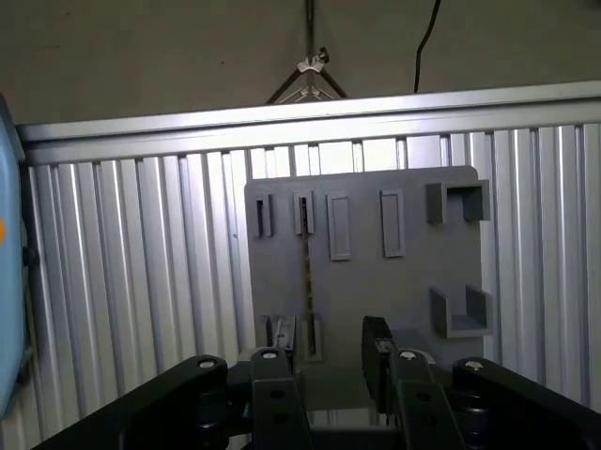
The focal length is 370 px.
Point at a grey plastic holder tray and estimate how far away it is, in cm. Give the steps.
Pixel: (395, 233)
Edge pixels: (253, 297), (480, 281)
Apparent span = √((480 - 253)² + (297 - 281)²) = 228 px
Physical span ≈ 20.5 cm
Depth = focal length · physical span / apparent span = 370 · 20.5 / 228 = 33.3 cm
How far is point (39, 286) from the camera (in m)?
0.35
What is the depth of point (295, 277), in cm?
33.3
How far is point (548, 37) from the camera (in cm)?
106.0
